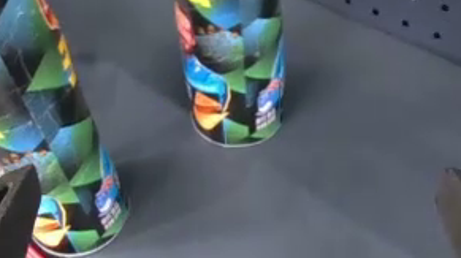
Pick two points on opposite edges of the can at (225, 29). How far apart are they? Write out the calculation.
Actual size ≈ 5.3 cm
Edge pixels: (180, 34), (281, 24)
Size in pixels = √((281 − 180)² + (34 − 24)²) = 101 px
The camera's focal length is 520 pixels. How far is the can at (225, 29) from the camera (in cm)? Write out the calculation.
Distance from the camera = focal length × actual size / size in pixels = 520 × 5.3 / 101 = 27.3 cm
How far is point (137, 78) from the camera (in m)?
0.393
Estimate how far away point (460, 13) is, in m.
0.341
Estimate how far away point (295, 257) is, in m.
0.294
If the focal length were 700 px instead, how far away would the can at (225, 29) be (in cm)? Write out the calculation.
Distance from the camera = focal length × actual size / size in pixels = 700 × 5.3 / 101 = 36.7 cm
